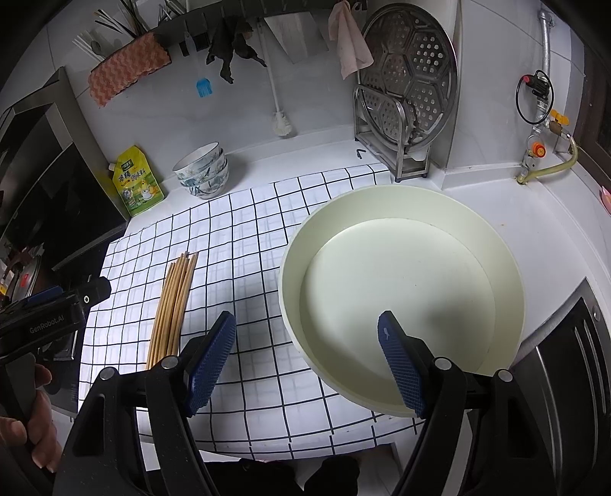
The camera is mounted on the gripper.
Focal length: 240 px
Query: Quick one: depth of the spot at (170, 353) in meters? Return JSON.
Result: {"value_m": 0.276}
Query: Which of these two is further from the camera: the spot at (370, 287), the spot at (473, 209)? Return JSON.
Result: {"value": "spot at (473, 209)"}
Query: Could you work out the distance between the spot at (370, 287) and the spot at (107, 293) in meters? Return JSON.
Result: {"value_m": 0.280}
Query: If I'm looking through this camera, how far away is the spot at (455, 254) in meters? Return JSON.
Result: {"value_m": 0.287}
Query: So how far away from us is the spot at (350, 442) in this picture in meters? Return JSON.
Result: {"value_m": 0.195}
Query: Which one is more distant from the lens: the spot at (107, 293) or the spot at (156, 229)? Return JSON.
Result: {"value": "spot at (156, 229)"}
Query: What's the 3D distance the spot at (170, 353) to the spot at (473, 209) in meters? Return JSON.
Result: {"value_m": 0.575}
